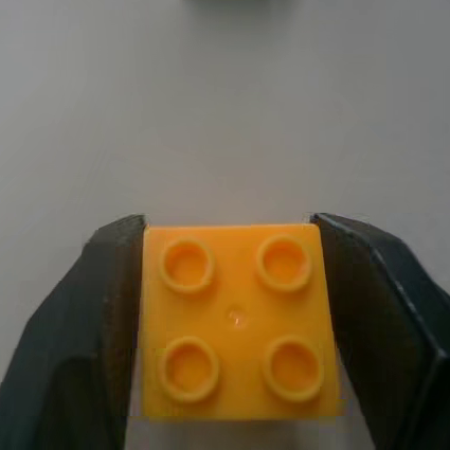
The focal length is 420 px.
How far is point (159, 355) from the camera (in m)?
0.076
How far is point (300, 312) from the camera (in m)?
0.076
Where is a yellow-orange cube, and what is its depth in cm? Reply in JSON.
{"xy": [236, 339], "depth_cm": 7.6}
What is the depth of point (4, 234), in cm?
11.4
